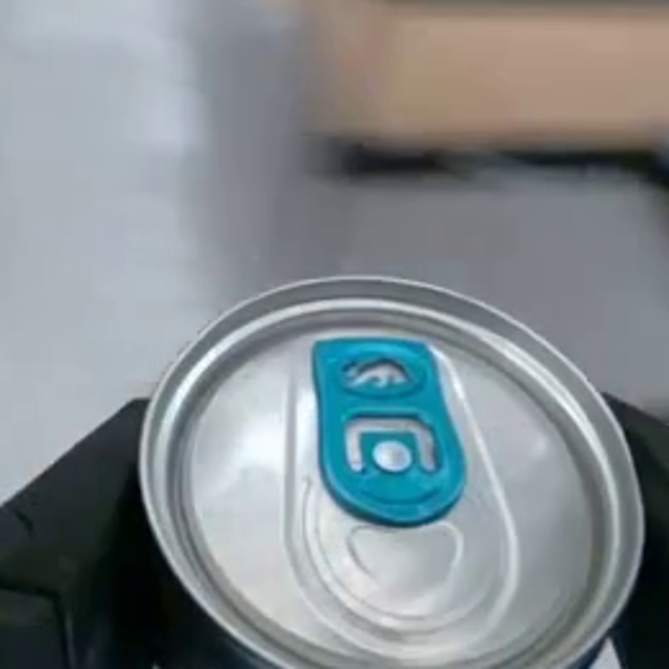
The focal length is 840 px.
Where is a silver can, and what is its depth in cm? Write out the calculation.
Location: (393, 488)
Edge pixels: (152, 524), (642, 524)
Size in the image = 642 - 152 = 490 px
True size ≈ 4.6 cm
Depth = focal length × true size / size in the image = 840 × 4.6 / 490 = 7.9 cm
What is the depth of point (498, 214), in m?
0.343
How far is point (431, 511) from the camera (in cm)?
7.7
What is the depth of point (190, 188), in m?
0.332
